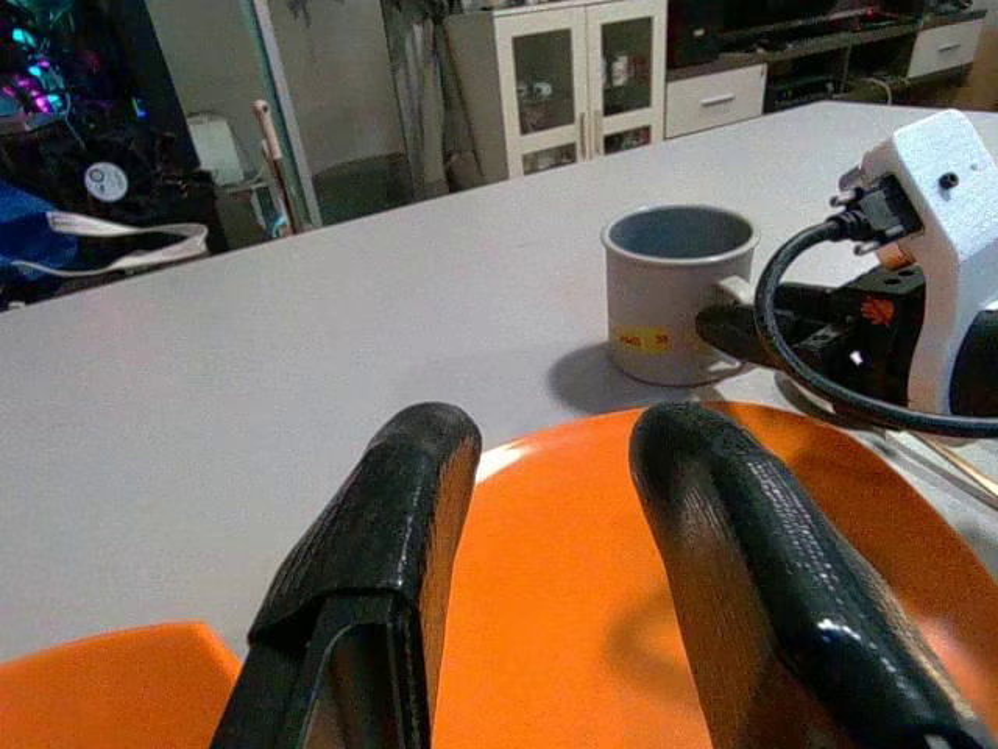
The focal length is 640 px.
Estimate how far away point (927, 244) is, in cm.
20.3
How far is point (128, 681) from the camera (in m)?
0.168
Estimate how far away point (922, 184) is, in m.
0.199
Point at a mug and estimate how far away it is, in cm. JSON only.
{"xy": [691, 269], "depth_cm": 31.2}
